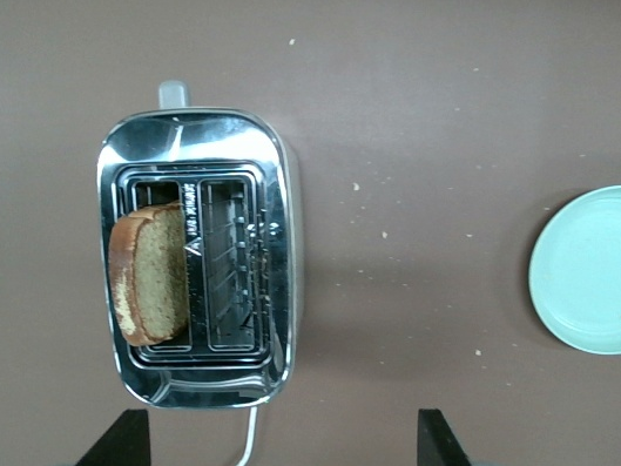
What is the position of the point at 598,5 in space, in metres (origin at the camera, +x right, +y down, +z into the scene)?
(0.318, -0.252, 0.505)

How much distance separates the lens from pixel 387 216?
53.8 centimetres

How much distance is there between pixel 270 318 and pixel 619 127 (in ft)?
1.50

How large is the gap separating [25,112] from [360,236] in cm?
41.9

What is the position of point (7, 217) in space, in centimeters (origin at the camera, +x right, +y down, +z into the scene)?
(-36.6, -1.8, 54.8)

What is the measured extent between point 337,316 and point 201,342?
220mm

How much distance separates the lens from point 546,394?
55.9 centimetres

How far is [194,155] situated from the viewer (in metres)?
0.35

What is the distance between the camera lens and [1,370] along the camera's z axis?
0.57 metres

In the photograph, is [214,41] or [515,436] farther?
[515,436]

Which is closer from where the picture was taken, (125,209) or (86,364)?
(125,209)

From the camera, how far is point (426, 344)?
555 mm

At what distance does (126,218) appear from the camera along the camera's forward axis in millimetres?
331

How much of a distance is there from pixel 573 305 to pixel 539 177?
159mm

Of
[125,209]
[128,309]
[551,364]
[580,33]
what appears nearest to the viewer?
[128,309]

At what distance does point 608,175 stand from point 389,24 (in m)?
0.31

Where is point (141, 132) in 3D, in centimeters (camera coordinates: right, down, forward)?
(-12.9, -7.7, 35.1)

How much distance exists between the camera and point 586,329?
539 millimetres

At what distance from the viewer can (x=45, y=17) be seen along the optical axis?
1.705 feet

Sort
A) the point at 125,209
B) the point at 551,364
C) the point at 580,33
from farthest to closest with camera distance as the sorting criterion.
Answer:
the point at 551,364
the point at 580,33
the point at 125,209

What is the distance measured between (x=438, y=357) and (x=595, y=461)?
25.1 cm

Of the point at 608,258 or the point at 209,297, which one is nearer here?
the point at 209,297

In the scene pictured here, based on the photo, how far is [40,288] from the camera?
21.95 inches
